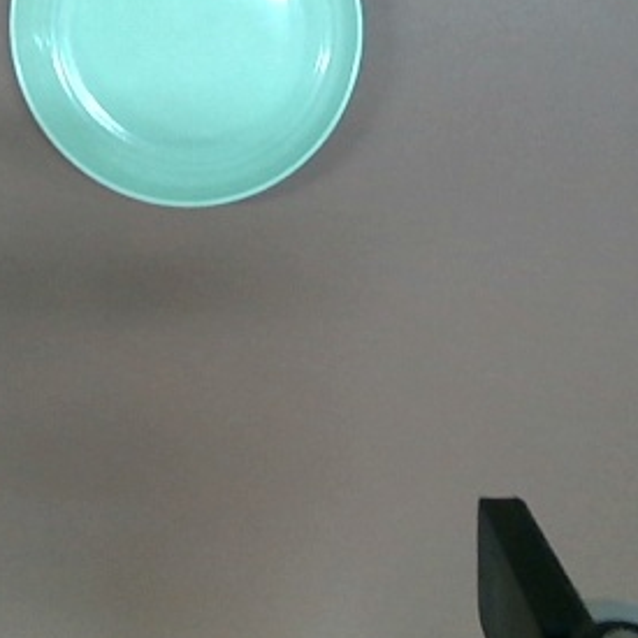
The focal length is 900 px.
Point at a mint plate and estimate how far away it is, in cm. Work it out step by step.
Position in the image: (186, 22)
Edges: (10, 27), (363, 27)
Span in pixels = 363 - 10 = 353 px
Physical span ~ 20.0 cm
Depth = focal length * physical span / span in pixels = 900 * 20.0 / 353 = 51.0 cm
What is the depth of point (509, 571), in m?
0.124
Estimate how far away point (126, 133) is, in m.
0.533
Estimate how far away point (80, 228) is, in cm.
55.2
